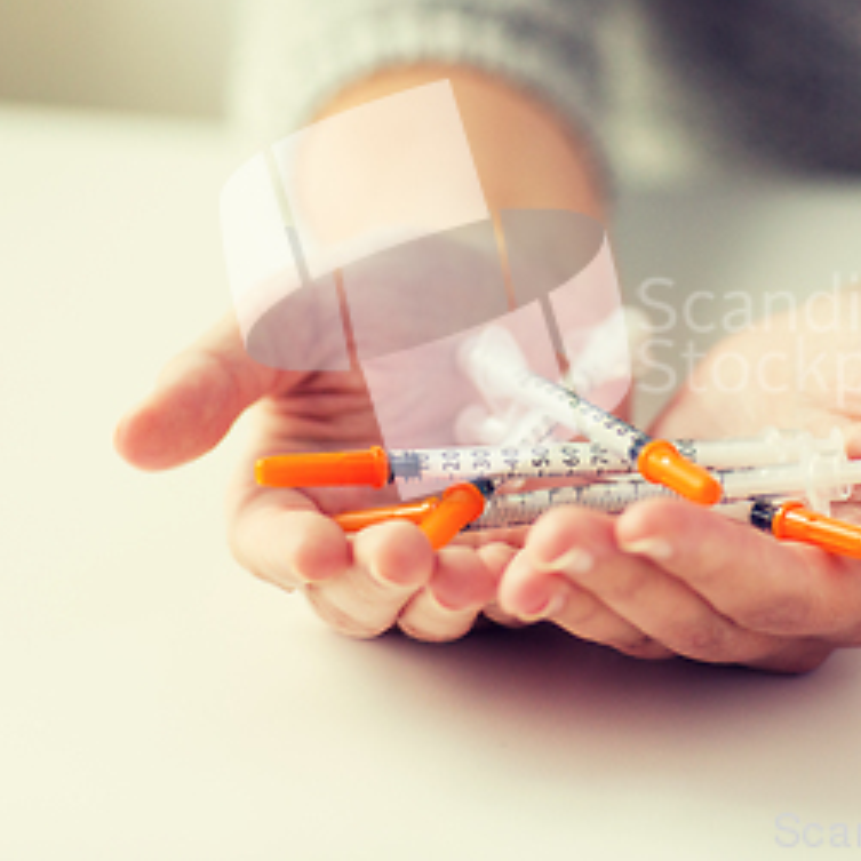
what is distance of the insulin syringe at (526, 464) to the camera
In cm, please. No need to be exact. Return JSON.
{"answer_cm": 47}
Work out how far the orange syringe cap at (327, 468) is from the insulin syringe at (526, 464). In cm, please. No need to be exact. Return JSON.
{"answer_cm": 5}
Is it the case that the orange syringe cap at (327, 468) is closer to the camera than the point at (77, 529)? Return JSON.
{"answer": true}
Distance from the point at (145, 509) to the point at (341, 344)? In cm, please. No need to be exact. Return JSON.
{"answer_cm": 9}
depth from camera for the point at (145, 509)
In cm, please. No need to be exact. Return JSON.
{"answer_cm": 54}
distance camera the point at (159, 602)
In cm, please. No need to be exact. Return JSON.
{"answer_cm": 49}
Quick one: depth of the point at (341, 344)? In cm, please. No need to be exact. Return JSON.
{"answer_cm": 50}
